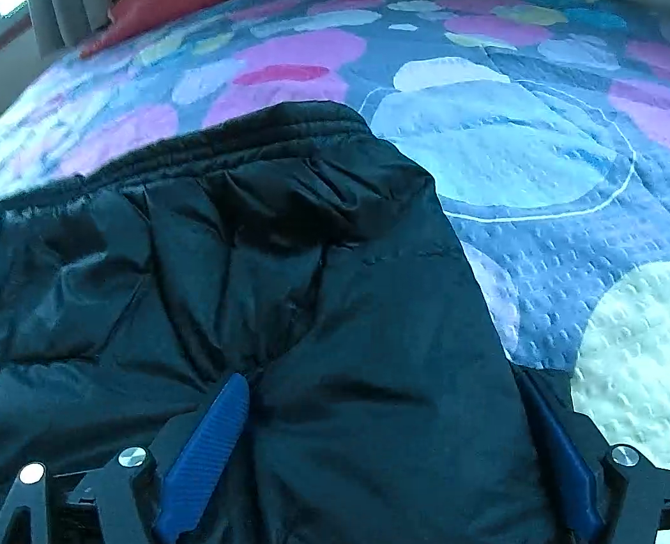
Say the depth of the spot at column 460, row 24. Use centimetres. Answer: around 35.0 centimetres
Say the depth of the spot at column 622, row 290. Use centimetres. Answer: around 11.9 centimetres
Say the depth of the spot at column 506, row 3. Use centimetres. Answer: around 42.2 centimetres
Say the depth of the spot at column 442, row 287. Use centimetres. Answer: around 12.0 centimetres
Say the depth of the spot at column 622, row 182. Use centimetres. Answer: around 15.4 centimetres
Say the depth of the spot at column 92, row 37. Use centimetres. Answer: around 104.9 centimetres
Please tell me the depth of the spot at column 470, row 6 as seen from the camera. Use centimetres. Answer: around 41.4 centimetres
How far apart are the spot at column 442, row 287 and the spot at column 622, row 290 in real space, point to point (centimetres)? Answer: around 7.2 centimetres
